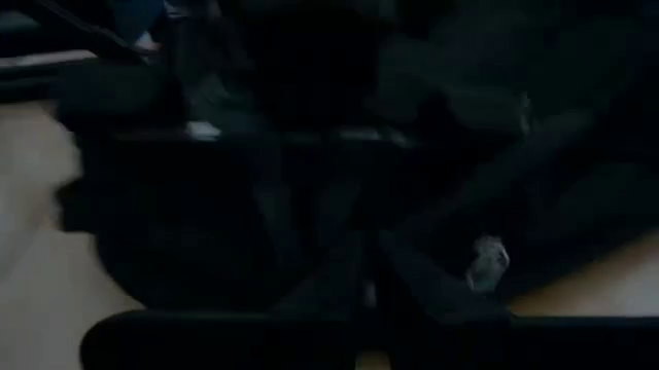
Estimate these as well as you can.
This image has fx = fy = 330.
Camera distance of pixel (321, 269)?
(A) 8 centimetres
(B) 16 centimetres
(C) 32 centimetres
(D) 66 centimetres
A

how far is it pixel (526, 230) to pixel (590, 205)
(A) 14 centimetres
(B) 2 centimetres
(C) 4 centimetres
(D) 8 centimetres
C

What's the depth to pixel (526, 230)?
(A) 17 centimetres
(B) 36 centimetres
A

Which one is closer up, pixel (132, 50) or pixel (8, 130)?
(A) pixel (8, 130)
(B) pixel (132, 50)
A

